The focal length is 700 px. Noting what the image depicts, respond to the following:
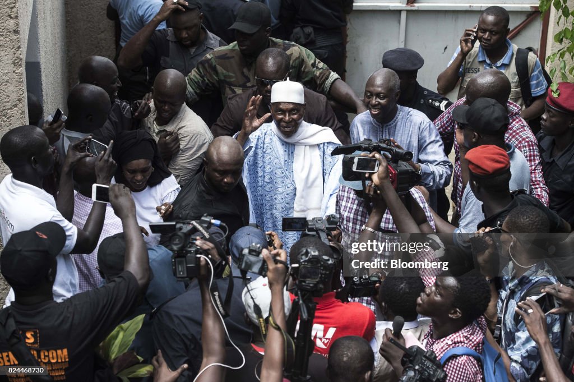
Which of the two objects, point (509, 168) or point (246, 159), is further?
point (246, 159)

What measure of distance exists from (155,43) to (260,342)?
3418mm

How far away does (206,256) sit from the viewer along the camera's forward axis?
3029mm

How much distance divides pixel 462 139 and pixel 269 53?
1.52 meters

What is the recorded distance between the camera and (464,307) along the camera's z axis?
327cm

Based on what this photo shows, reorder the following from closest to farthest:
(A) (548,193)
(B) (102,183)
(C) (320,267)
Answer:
(C) (320,267) → (B) (102,183) → (A) (548,193)

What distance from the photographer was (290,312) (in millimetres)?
2982

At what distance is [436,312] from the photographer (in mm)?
3318

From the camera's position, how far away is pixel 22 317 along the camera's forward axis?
9.59ft

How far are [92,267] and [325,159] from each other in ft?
5.92

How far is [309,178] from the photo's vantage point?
4875mm

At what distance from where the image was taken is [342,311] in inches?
131

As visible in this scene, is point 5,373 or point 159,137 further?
point 159,137

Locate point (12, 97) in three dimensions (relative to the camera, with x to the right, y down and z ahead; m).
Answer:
(-1.62, -0.55, 4.12)

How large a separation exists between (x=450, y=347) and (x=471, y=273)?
616mm

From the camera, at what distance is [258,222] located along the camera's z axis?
4.87 metres

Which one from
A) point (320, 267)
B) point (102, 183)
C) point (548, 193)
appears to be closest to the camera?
point (320, 267)

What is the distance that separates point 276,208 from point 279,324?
2090mm

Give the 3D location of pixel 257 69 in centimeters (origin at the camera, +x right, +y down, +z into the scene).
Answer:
(-22, -89, 514)

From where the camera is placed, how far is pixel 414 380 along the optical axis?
2.86 metres

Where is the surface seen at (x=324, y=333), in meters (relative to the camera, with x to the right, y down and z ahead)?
(0.18, 0.67, 3.29)

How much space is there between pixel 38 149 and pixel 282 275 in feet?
5.15
